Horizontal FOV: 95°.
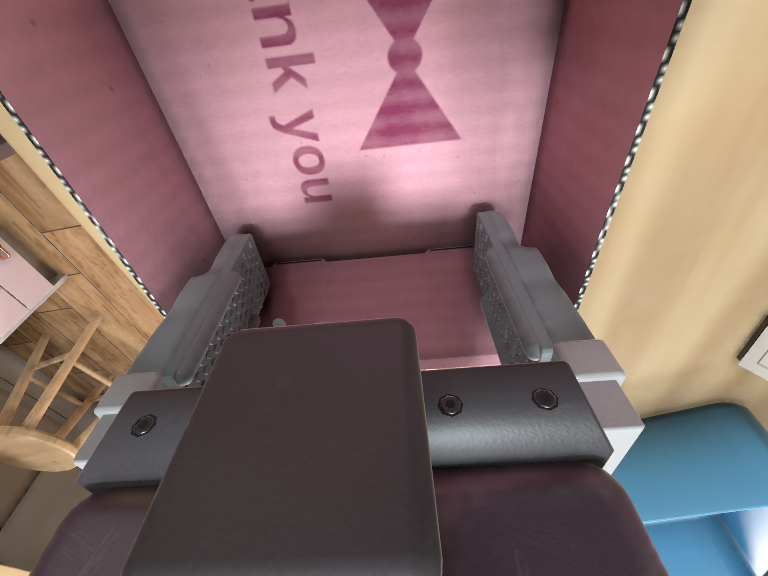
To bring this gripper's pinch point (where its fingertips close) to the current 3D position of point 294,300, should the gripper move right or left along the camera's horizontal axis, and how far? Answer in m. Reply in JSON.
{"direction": "left", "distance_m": 0.034}

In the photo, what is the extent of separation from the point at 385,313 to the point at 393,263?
0.026 meters

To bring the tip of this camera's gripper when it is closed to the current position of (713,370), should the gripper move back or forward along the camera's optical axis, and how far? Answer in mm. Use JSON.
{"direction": "forward", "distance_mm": 86}

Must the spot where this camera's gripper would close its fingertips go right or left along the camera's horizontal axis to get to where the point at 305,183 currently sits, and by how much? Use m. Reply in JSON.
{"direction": "left", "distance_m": 0.025}

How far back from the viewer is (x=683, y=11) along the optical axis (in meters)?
0.071

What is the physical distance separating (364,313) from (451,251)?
0.167 ft

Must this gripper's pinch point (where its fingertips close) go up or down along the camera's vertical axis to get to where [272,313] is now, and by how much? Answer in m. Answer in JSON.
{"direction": "down", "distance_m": 0.029}

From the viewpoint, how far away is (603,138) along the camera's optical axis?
99mm

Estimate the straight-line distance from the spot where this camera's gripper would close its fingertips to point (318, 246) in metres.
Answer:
0.028

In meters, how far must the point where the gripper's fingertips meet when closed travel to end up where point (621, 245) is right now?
0.125

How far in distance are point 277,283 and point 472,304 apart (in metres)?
0.092

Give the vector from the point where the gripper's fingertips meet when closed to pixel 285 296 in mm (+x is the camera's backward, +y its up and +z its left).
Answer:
(-9, -21, 39)

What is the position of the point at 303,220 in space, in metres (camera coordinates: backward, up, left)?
(-0.161, 0.031, 0.037)

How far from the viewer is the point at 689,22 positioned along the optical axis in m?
0.115

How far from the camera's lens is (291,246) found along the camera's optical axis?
6.71 inches

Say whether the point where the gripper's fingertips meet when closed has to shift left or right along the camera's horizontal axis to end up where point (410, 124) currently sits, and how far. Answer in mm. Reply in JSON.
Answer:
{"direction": "right", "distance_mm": 18}

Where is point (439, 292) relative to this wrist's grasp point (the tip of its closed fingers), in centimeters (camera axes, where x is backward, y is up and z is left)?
(-0.2, -1.9, -3.3)

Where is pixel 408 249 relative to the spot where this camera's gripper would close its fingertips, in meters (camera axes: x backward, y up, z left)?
(-0.015, 0.002, -0.020)

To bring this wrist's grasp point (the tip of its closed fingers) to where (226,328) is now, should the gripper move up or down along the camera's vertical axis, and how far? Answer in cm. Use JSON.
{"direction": "down", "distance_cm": 3.1}

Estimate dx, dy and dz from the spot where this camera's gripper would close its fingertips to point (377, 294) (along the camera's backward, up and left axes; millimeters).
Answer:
(-5, -20, -5)
